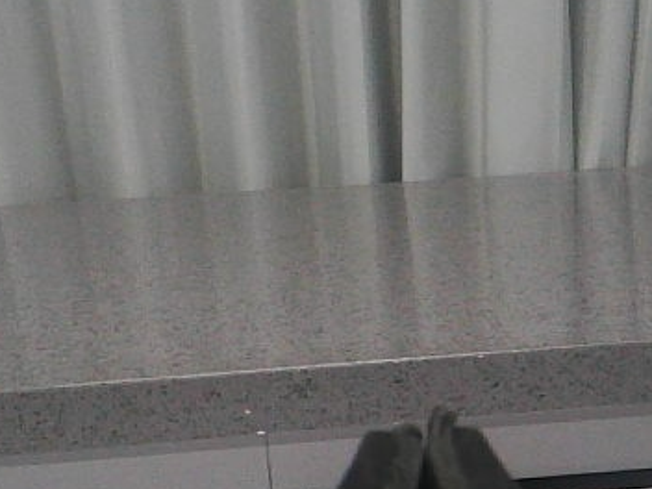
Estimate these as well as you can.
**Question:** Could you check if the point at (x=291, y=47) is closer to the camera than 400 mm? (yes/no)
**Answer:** no

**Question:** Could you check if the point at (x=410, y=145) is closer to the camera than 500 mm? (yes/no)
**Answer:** no

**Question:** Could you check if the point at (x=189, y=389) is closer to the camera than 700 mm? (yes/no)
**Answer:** yes

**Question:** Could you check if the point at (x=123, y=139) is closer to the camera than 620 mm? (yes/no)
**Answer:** no

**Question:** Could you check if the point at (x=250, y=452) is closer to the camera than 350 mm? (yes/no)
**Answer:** no

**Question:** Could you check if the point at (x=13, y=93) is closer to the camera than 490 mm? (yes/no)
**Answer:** no

